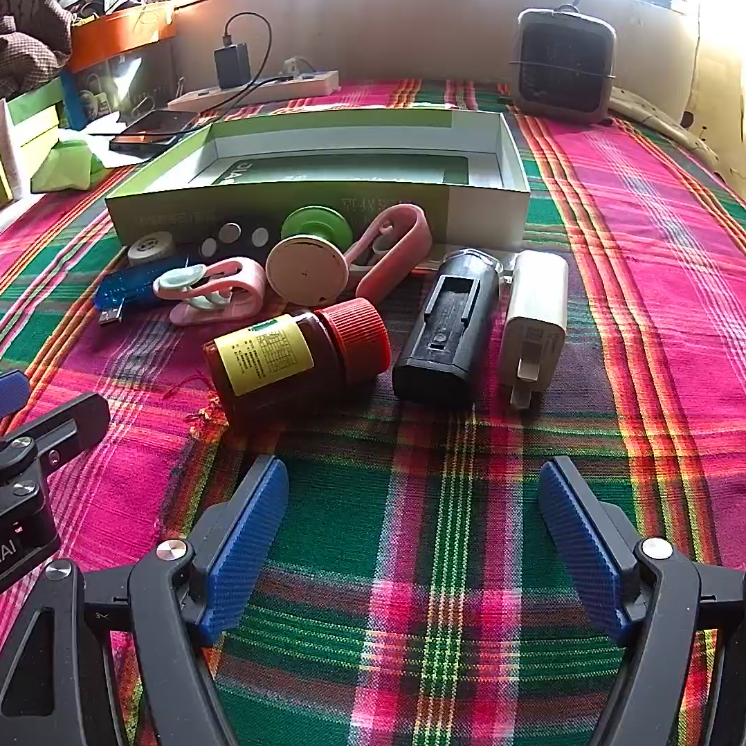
**Question:** Which direction word would guide someone correctly about where the red cap located at (356,325) is relative to the white charger, left or right?
**Answer:** left

**Question:** Moving a pointer leftward across the image, is the red cap located at (356,325) reached after the white charger?
**Answer:** yes

